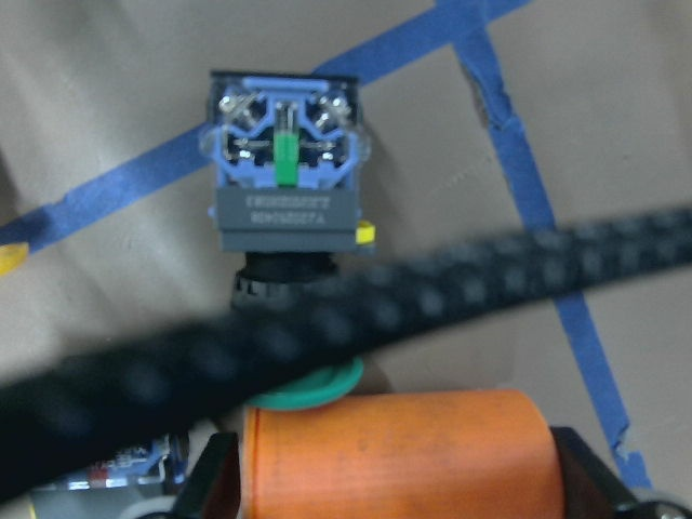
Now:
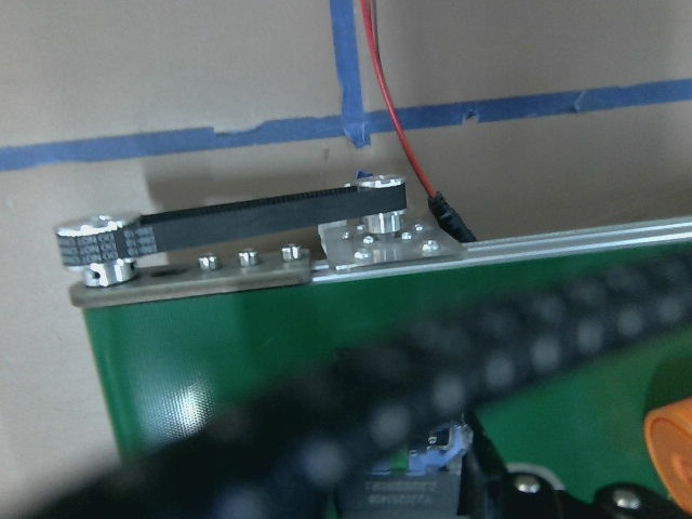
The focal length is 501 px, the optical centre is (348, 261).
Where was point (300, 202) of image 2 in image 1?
out of view
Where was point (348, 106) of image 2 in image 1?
out of view
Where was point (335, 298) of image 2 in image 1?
out of view
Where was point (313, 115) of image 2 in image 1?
out of view
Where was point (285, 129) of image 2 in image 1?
out of view
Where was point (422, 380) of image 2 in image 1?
moved
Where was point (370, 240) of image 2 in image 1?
out of view
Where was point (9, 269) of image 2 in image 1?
out of view
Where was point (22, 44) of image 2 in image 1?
out of view
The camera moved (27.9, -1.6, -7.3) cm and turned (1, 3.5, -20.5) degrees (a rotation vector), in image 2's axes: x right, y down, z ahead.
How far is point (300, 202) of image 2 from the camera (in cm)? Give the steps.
Match in image 1: out of view, so can't triangulate
Depth by eye ~ 18.4 cm
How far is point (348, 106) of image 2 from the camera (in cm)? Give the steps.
Match in image 1: out of view, so can't triangulate
Depth by eye ~ 22.4 cm
